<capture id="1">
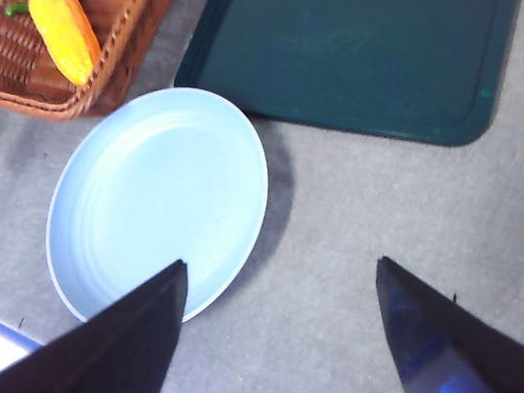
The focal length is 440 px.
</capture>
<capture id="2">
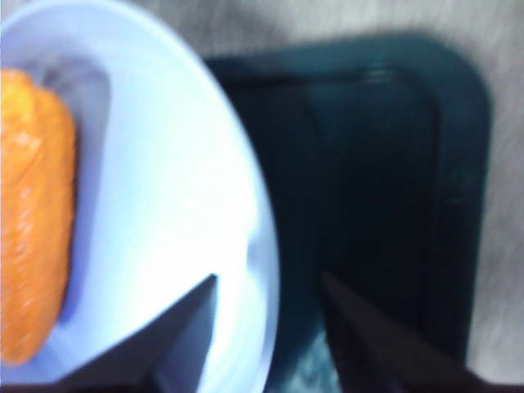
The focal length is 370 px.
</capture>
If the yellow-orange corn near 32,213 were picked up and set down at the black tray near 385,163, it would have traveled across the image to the right.
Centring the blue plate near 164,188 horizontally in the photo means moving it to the right.
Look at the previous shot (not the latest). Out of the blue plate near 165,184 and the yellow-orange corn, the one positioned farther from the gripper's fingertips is the yellow-orange corn.
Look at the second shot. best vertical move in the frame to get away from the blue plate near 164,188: down
